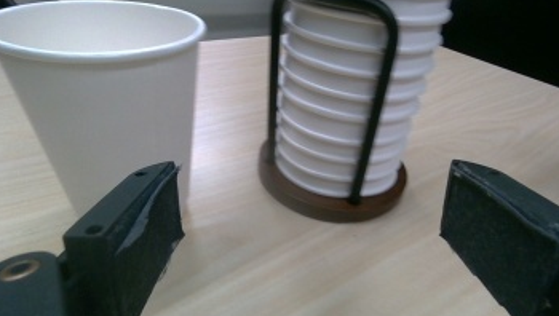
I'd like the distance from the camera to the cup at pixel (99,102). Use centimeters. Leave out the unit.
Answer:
13.2
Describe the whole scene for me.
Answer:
A white cup stands on the left of a light wood-look table, next to a stack of white cups in a holder with a black wire frame and a round brown base. The dark jaws of a gripper show at the left and right edges. The picture is a little blurry, and the background at the top right is dark.
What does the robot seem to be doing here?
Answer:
It seems to be reaching with an open gripper to handle paper cups, though the exact goal isn't clear.
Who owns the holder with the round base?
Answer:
The photo can't tell me that.
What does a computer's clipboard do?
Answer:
It temporarily holds text, files or images you copy or cut so you can paste them elsewhere.
